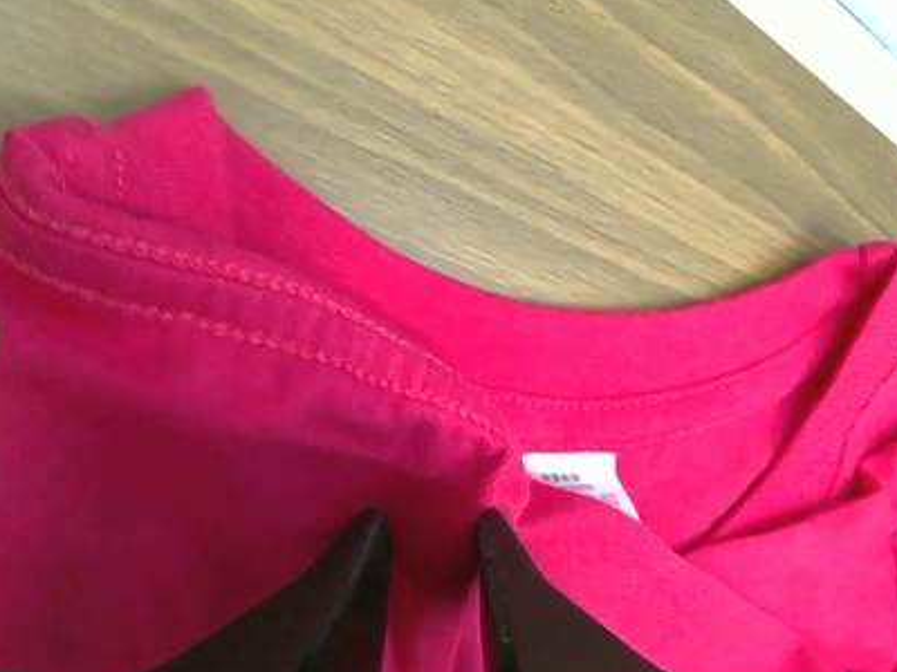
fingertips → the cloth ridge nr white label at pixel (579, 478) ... 40 mm.
